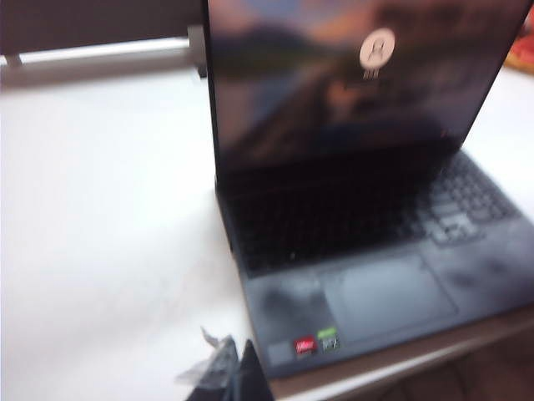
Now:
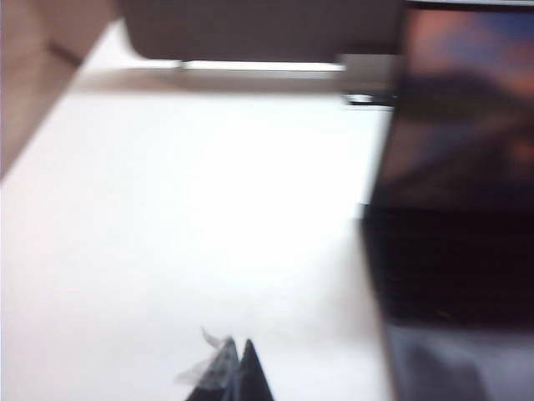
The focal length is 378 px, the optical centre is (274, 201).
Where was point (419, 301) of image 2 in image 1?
[272, 251]
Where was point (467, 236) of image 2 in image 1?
[312, 186]
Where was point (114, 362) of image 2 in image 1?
out of view
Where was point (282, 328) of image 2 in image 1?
[143, 307]
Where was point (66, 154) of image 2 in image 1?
out of view
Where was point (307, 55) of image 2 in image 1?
[150, 32]
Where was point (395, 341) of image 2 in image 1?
[249, 293]
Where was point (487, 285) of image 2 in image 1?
[329, 225]
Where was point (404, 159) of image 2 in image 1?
[237, 121]
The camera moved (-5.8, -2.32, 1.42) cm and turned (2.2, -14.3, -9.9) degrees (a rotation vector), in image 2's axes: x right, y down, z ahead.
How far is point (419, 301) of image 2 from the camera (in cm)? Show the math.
In image 1: (272, 251)
Lens distortion: small
Without the rotation = (272, 251) rotated by (-2.2, 14.3, 9.9) degrees = (358, 275)
Parallax in x = 358 − 419 = -61 px
Pixels from centre = 358 − 274 = 84 px
Depth = (focal length × move right − pixels from centre × move ahead) / parallax = (378 × (-5.8) − 84 × 1.42) / (-61) = (-2192.4 − 119.28) / (-61) = -2311.68 / (-61) = 37.9 cm
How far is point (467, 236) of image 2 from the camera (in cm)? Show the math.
In image 1: (312, 186)
Lens distortion: small
Without the rotation = (312, 186) rotated by (-2.2, 14.3, 9.9) degrees = (412, 216)
Parallax in x = 412 − 467 = -55 px
Pixels from centre = 412 − 274 = 138 px
Depth = (focal length × move right − pixels from centre × move ahead) / parallax = (378 × (-5.8) − 138 × 1.42) / (-55) = (-2192.4 − 195.96) / (-55) = -2388.36 / (-55) = 43.4 cm
